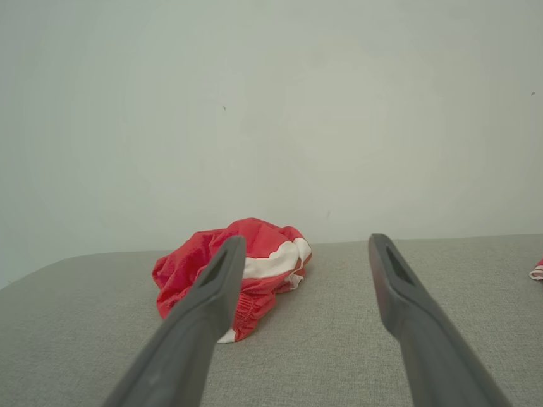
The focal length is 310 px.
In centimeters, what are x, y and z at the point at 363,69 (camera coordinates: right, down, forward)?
(16.9, -24.4, 57.0)

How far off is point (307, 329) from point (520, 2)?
0.611 metres

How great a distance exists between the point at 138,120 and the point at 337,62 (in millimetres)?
449

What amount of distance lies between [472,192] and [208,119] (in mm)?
556

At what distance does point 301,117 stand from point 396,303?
58.7 centimetres

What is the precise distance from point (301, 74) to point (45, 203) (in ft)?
2.494

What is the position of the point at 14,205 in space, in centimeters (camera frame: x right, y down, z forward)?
(-70.4, 0.8, 94.5)

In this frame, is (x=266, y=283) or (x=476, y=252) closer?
(x=266, y=283)

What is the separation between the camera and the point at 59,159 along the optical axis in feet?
2.784

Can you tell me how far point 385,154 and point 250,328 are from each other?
1.430ft

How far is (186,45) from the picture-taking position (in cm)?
66.7

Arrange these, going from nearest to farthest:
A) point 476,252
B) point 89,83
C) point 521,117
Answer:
point 476,252 → point 521,117 → point 89,83

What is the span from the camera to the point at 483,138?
530 millimetres

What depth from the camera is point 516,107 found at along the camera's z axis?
50.1 centimetres

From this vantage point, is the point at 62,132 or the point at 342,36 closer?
the point at 342,36

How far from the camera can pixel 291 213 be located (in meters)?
0.690

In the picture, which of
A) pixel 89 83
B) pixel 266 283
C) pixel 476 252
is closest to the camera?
pixel 266 283

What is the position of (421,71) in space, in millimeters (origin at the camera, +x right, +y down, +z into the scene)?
(267, -236, 539)

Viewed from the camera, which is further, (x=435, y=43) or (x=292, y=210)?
(x=292, y=210)

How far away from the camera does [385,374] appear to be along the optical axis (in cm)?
23.1

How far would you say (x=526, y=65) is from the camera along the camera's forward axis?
1.583ft

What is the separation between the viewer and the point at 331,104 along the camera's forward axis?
0.603 m

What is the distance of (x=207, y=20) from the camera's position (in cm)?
64.3
